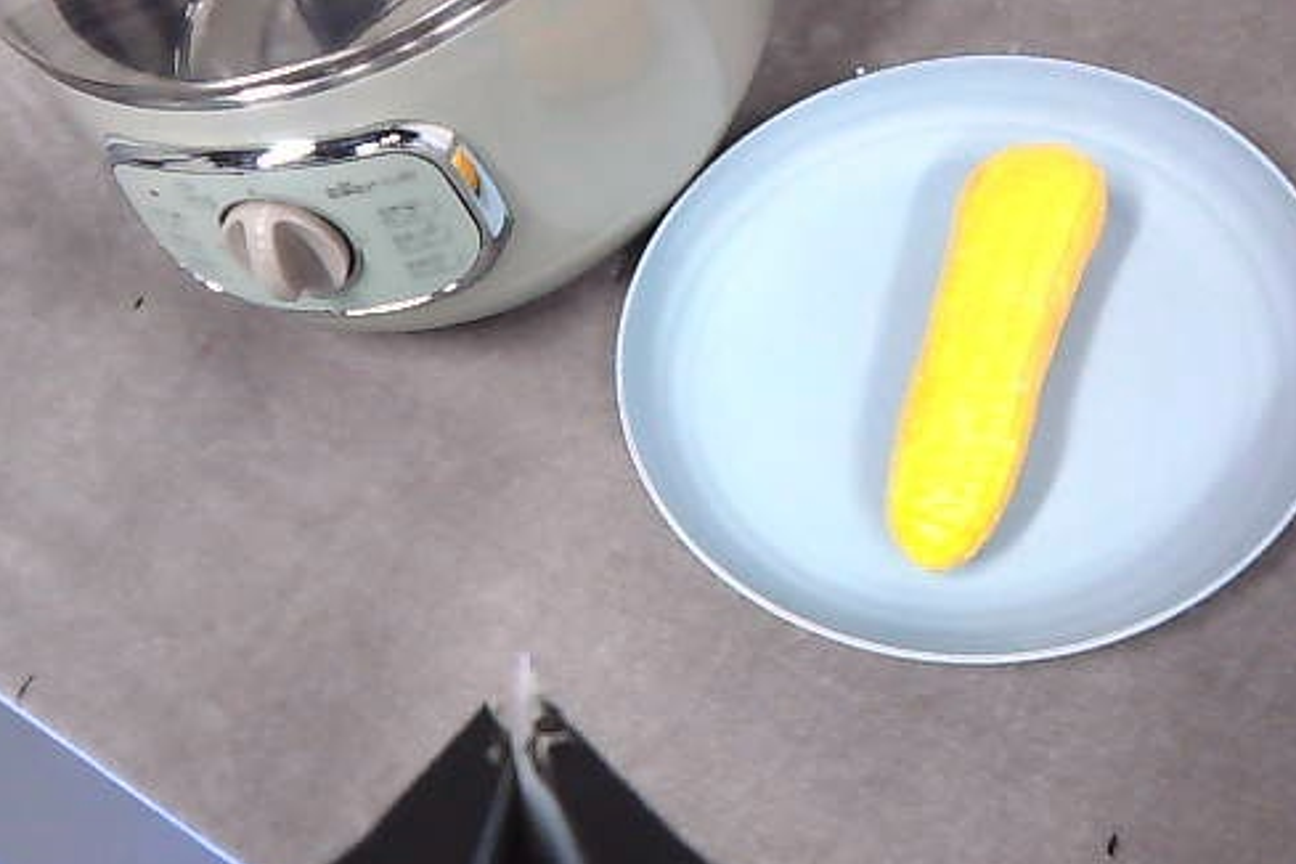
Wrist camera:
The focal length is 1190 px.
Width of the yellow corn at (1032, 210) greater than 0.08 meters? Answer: No
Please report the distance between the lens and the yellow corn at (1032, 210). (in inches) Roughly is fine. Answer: 13
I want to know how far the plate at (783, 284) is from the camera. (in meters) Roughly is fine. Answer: 0.40
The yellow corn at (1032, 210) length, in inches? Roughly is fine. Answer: 5
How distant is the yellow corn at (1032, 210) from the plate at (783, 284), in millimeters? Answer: 80
